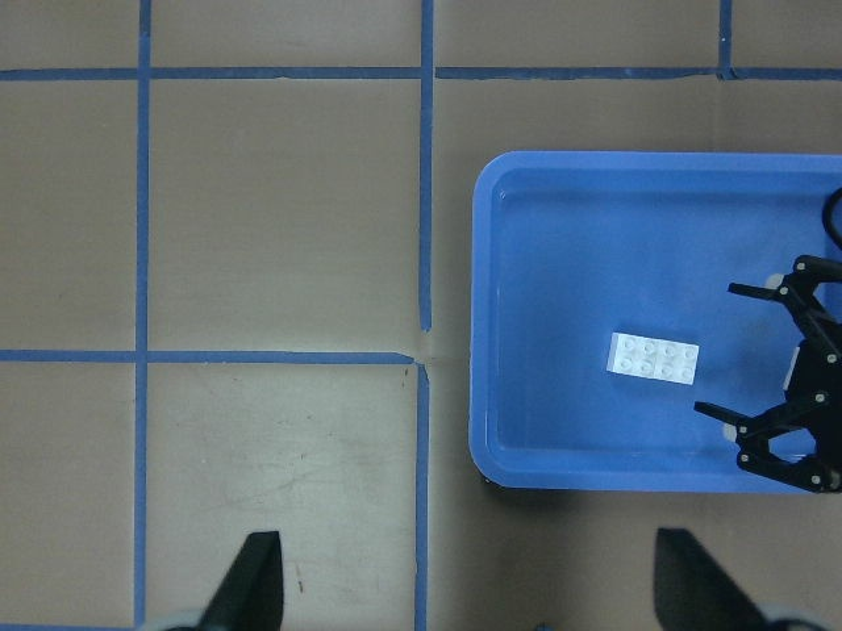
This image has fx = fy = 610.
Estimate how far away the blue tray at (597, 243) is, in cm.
47.5
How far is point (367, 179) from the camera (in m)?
0.51
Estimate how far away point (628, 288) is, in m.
0.51
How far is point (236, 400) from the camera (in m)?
0.52
